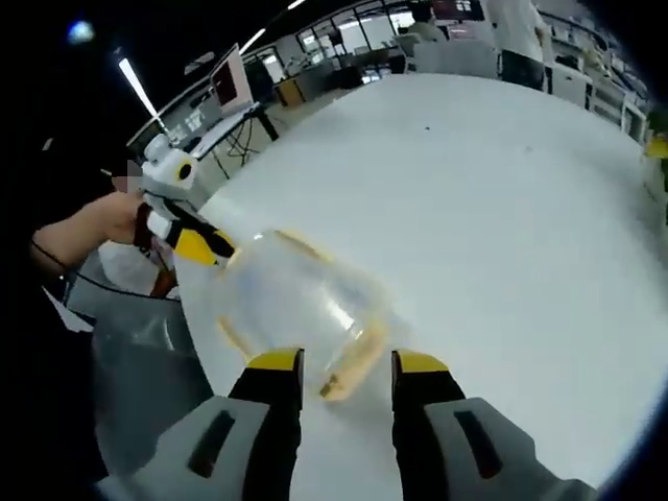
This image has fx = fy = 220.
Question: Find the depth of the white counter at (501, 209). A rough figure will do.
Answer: approx. 227 mm

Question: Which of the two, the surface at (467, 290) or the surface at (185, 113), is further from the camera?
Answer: the surface at (185, 113)

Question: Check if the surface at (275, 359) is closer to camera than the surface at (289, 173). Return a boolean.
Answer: true

